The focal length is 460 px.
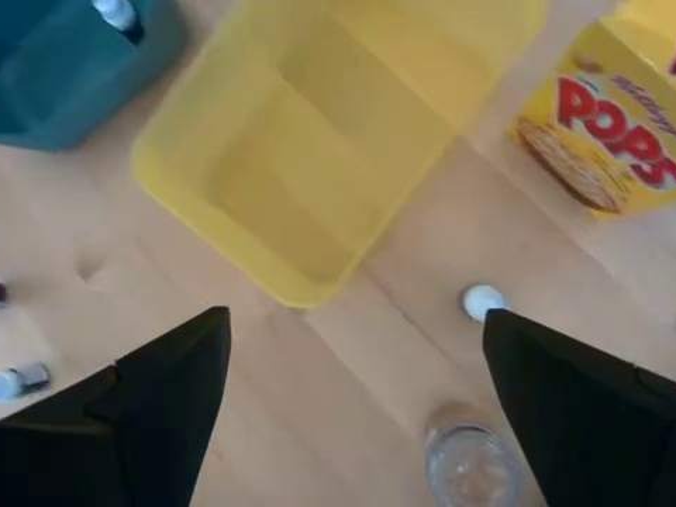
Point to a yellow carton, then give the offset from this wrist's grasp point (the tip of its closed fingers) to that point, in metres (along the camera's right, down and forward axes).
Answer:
(638,97), offset (0.095, -0.070, 0.048)

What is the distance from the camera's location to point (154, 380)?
6.8cm

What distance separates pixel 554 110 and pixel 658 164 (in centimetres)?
4.9

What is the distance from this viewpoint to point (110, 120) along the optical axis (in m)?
0.30

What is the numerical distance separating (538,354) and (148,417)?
68 millimetres

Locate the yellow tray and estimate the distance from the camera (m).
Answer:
(335, 127), 0.278 m

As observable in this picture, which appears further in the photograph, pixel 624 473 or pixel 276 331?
pixel 276 331

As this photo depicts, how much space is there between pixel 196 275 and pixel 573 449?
0.25m

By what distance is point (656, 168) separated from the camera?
17.7 cm

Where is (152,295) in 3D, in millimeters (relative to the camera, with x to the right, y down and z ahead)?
(-119, 27, 289)

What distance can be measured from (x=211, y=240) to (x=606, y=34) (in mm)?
172

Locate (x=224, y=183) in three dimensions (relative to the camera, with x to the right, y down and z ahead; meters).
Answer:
(-0.072, -0.044, 0.287)

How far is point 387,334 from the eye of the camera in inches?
10.46

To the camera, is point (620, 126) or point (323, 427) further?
point (323, 427)

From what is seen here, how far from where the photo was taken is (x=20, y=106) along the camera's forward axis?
1.013ft

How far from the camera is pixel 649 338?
246mm

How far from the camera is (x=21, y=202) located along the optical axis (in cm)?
30.9

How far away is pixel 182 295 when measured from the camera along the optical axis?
0.940 ft

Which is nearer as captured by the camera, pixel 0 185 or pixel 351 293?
pixel 351 293

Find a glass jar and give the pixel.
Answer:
(469, 458)
